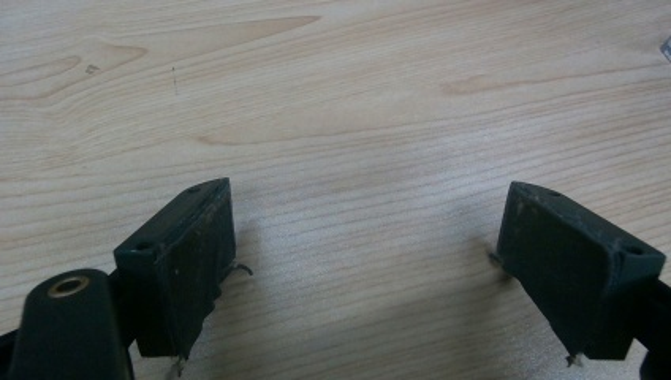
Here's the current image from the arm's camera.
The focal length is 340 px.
Hey, which is nearer the camera, pixel 279,122 or pixel 198,282? pixel 198,282
Does pixel 355,35 appear deeper in the image than pixel 252,200? yes
Which of pixel 345,184 and pixel 632,54 is at the greater distance from the camera? pixel 632,54
Pixel 632,54 and pixel 279,122: distance (cm)? Digits only. 14.7
What distance is pixel 49,198 from the camera at (cm)? Digits only. 11.0
